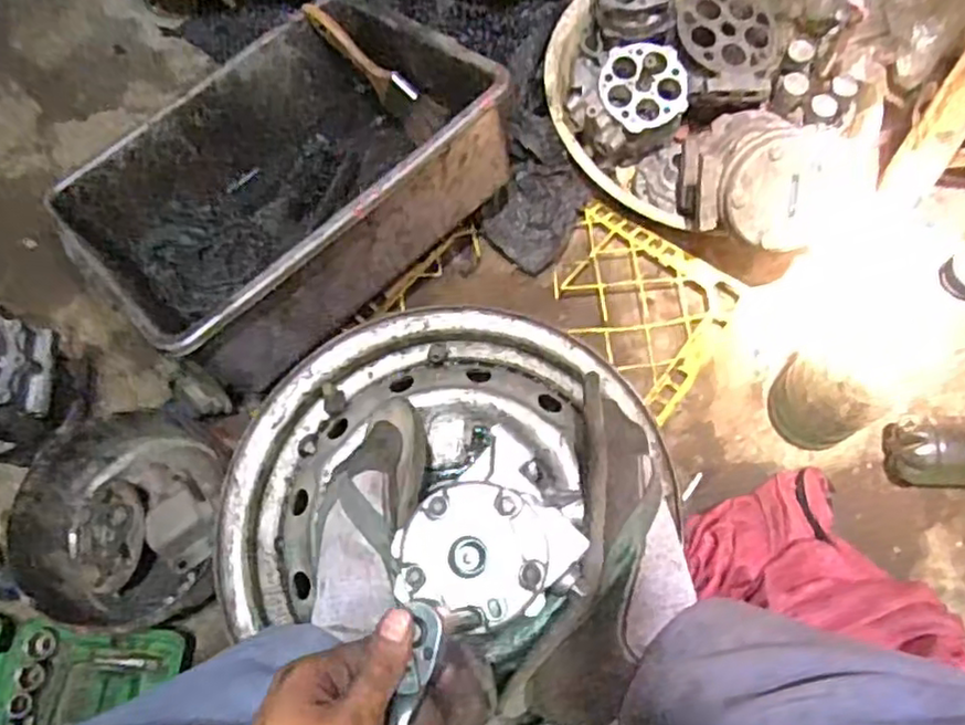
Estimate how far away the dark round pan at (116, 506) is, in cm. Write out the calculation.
Opposite edges: (7, 520), (217, 520)
Physical size: about 20.0 cm
Size in pixels = 217 - 7 = 210 px
Focal length: about 740 px
Depth = focal length * physical size / size in pixels = 740 * 20.0 / 210 = 70.5 cm
